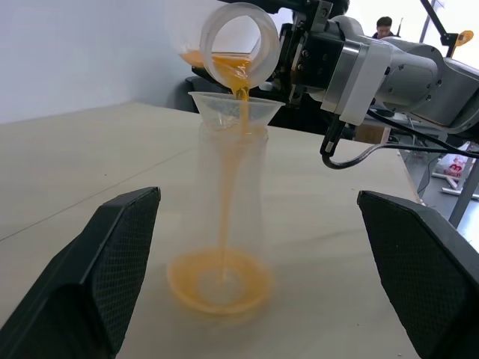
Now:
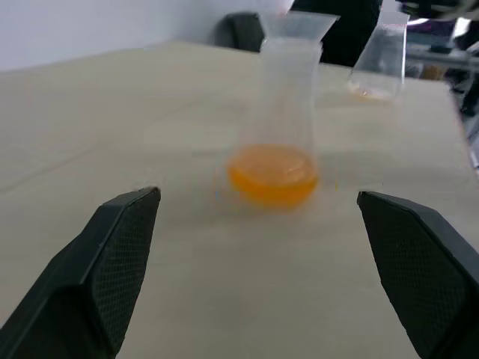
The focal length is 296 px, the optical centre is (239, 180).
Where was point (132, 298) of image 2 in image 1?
on the gripper
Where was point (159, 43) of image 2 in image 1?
[118, 103]
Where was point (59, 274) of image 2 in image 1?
on the gripper
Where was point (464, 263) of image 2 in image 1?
on the gripper
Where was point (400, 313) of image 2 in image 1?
on the gripper
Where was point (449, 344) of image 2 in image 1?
on the gripper
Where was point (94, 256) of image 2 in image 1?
on the gripper
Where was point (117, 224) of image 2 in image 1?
on the gripper
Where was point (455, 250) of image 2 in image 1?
on the gripper
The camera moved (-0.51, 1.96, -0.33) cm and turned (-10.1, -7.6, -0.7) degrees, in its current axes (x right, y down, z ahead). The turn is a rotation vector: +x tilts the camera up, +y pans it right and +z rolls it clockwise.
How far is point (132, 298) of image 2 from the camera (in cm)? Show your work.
In image 1: it moves with the camera, so can't triangulate
Depth ≈ 7.5 cm
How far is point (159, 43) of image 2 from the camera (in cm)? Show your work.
In image 1: (118, 103)
Lens distortion: small
Without the rotation = (118, 103) rotated by (10.1, 7.6, 0.7) degrees = (157, 48)
Shift in y = 48 - 43 = 5 px, too small to triangulate
Depth ≈ 83.4 cm
